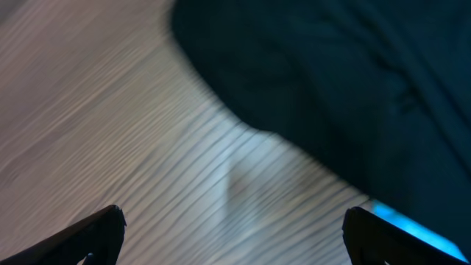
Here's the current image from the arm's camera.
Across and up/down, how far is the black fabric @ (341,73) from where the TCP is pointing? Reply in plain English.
9 cm right and 3 cm up should do it.

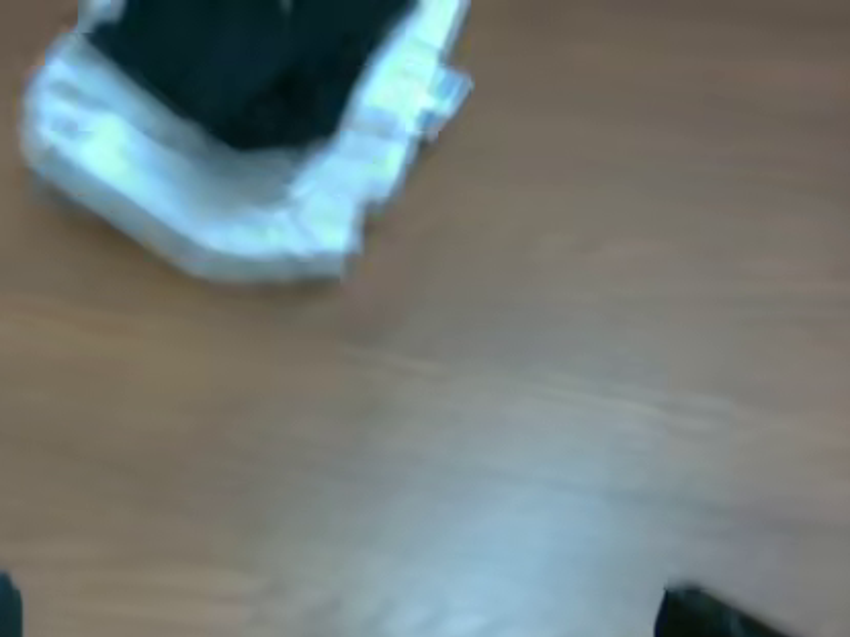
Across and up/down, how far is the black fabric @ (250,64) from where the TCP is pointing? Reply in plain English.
5 cm left and 6 cm up should do it.

